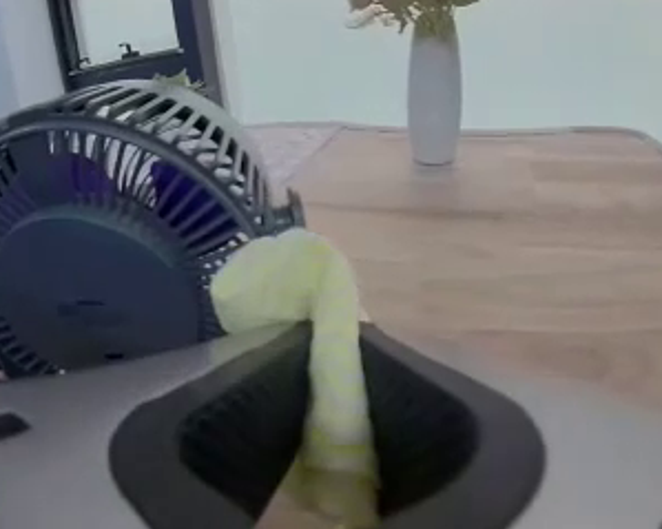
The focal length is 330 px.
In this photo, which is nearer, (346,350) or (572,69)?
(346,350)

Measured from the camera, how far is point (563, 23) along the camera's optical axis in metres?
0.621

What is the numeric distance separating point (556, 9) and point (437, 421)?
1037mm

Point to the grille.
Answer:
(100, 226)

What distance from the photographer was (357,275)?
284 mm

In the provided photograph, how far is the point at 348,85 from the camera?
94.8 cm

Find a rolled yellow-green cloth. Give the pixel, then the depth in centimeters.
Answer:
(337, 361), 10.8 centimeters

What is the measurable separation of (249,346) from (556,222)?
1.066 ft

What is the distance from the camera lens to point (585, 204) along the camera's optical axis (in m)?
0.314

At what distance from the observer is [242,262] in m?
0.116

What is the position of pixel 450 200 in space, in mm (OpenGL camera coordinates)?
(134, 67, -357)

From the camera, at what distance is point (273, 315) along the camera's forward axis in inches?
4.55

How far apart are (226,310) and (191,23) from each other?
118.1cm

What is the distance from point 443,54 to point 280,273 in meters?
0.370

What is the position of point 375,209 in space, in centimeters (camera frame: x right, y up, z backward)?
(4.9, 5.9, -36.3)

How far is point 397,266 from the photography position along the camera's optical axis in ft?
0.938

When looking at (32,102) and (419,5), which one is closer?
(419,5)

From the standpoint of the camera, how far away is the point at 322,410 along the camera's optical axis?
0.110 metres

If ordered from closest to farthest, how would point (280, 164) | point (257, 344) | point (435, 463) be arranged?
point (435, 463)
point (257, 344)
point (280, 164)
